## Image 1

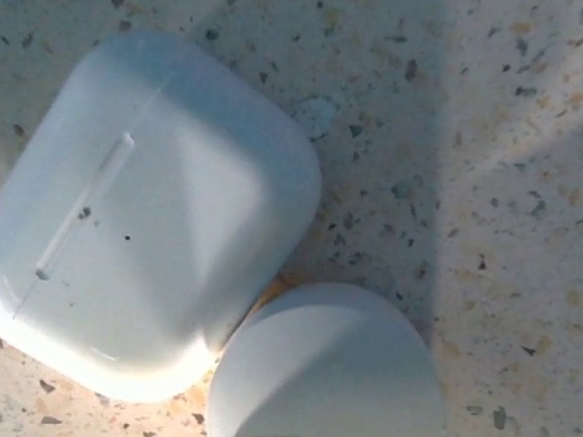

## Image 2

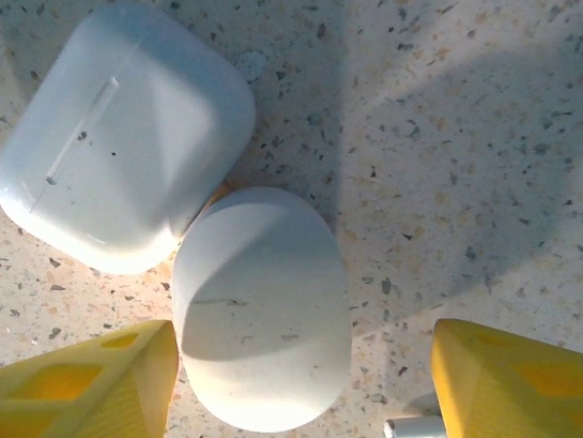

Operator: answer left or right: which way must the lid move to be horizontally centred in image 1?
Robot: right
